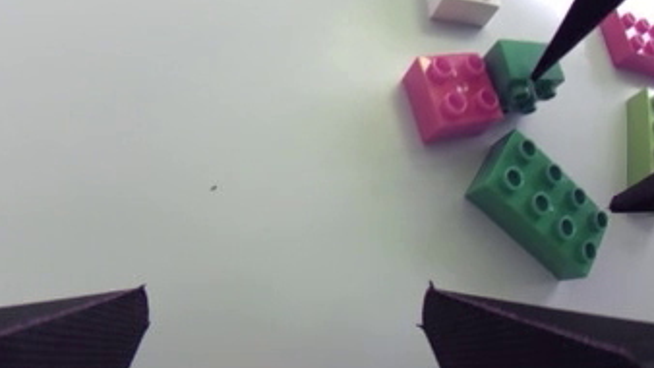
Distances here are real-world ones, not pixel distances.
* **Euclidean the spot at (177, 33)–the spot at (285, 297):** 11.8 cm
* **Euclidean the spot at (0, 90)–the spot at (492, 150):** 21.9 cm
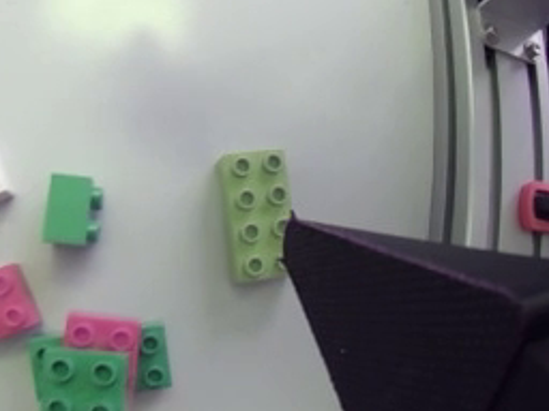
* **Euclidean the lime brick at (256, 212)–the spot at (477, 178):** 12.5 cm
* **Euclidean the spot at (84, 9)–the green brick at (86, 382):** 19.7 cm
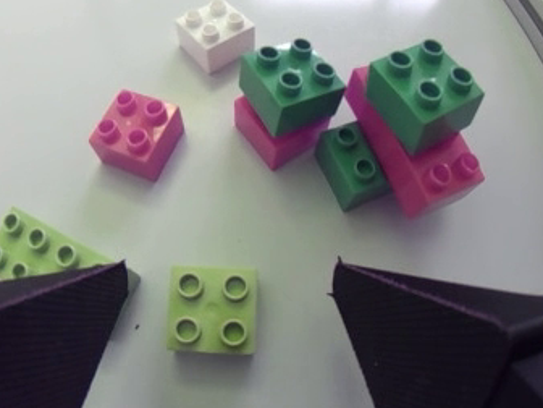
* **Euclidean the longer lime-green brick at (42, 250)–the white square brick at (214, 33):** 12.8 cm
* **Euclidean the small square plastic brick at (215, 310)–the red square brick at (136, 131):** 8.0 cm
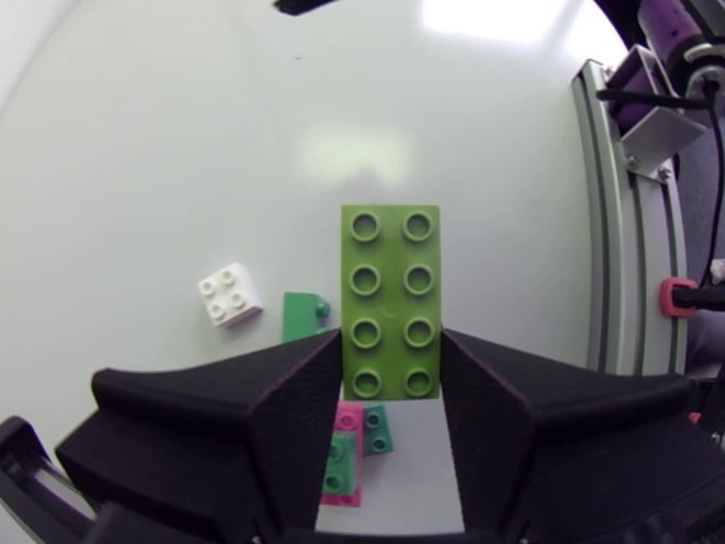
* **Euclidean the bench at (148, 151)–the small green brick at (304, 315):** 21.1 cm
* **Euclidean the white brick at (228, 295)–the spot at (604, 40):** 47.6 cm
